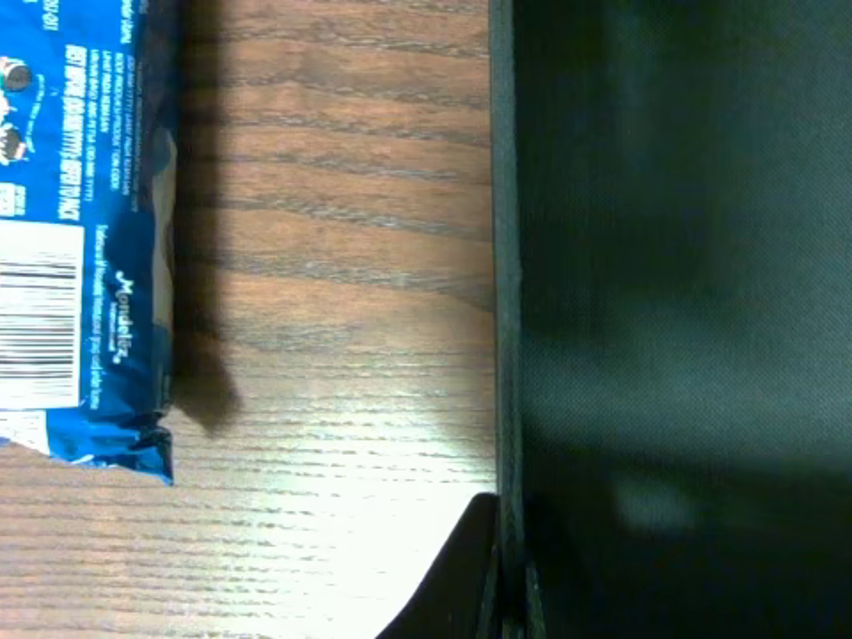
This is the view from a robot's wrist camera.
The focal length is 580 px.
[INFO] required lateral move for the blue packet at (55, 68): Left.
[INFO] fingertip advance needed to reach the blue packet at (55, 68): 5 centimetres.
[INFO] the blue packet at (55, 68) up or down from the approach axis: Up.
